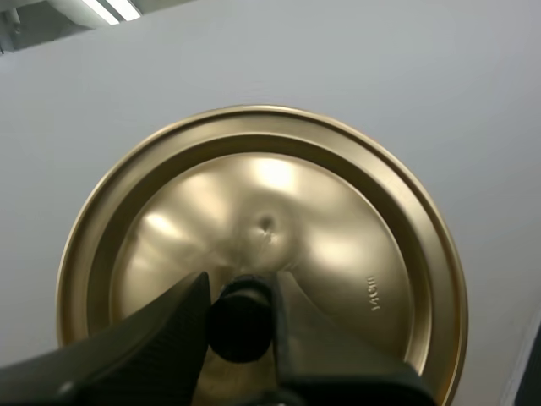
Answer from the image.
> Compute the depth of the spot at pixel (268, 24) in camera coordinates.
35.8 centimeters
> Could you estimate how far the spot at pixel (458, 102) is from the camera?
31.9 centimeters
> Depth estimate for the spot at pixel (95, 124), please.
37.0 centimeters
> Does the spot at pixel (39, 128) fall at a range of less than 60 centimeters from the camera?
yes
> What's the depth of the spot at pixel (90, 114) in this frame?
37.2 centimeters
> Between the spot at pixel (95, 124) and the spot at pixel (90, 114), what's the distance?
1.4 centimeters
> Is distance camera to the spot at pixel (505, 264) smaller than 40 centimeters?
yes
